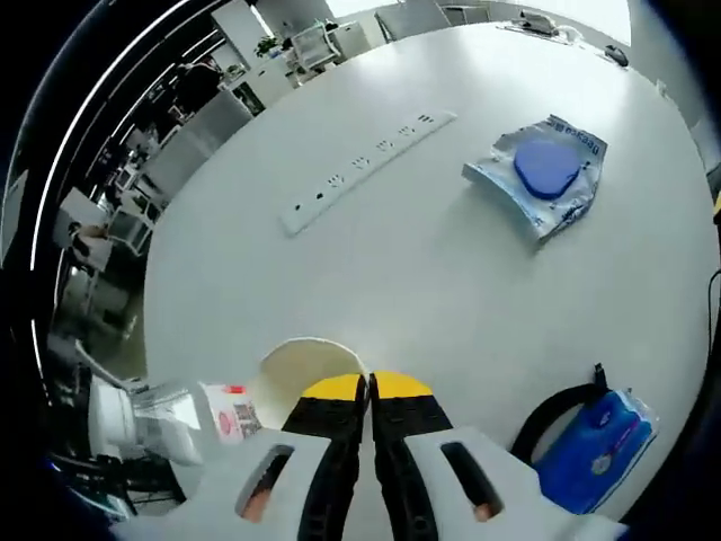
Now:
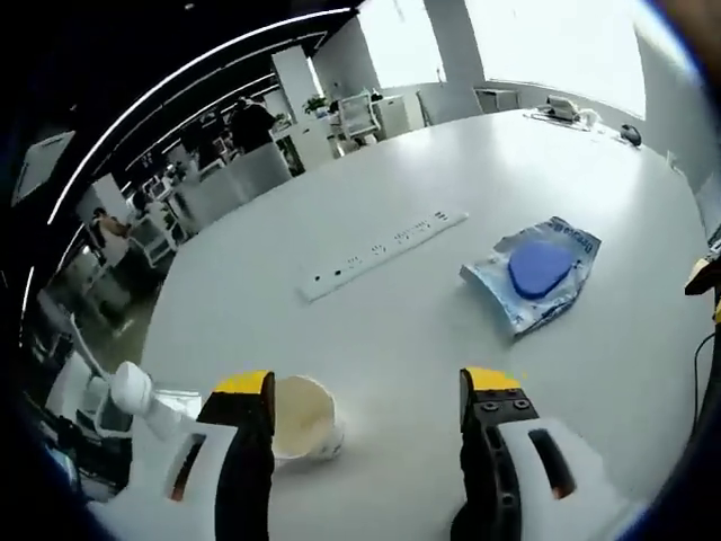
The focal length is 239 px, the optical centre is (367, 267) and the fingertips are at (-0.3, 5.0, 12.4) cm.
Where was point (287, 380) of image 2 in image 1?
[289, 344]
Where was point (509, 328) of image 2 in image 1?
[531, 231]
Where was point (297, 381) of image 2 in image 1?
[304, 344]
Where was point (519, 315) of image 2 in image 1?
[538, 217]
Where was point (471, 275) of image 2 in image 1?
[478, 175]
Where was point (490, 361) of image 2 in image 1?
[517, 270]
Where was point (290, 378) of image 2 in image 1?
[292, 342]
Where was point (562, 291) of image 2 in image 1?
[577, 192]
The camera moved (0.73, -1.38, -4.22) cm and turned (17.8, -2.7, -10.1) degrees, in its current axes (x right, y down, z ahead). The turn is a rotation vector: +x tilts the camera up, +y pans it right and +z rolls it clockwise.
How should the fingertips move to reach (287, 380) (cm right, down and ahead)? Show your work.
In image 1: (289, 344)
Lens distortion: too large to triangulate
Estimated depth ≈ 16.0 cm
Right of the camera ≈ -6.1 cm
Down from the camera ≈ 8.6 cm
Offset = (right, down, depth) - fingertips = (-6.1, 8.6, 16.0) - (-0.3, 5.0, 12.4) = (-5.8, 3.6, 3.6) cm
Would closing now pinch that exact spot? no
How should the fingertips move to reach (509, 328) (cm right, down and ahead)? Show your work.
In image 1: (531, 231)
Lens distortion: too large to triangulate
Estimated depth ≈ 21.7 cm
Right of the camera ≈ 15.3 cm
Down from the camera ≈ 6.5 cm
Offset = (right, down, depth) - fingertips = (15.3, 6.5, 21.7) - (-0.3, 5.0, 12.4) = (15.6, 1.5, 9.3) cm
Would closing now pinch that exact spot? no
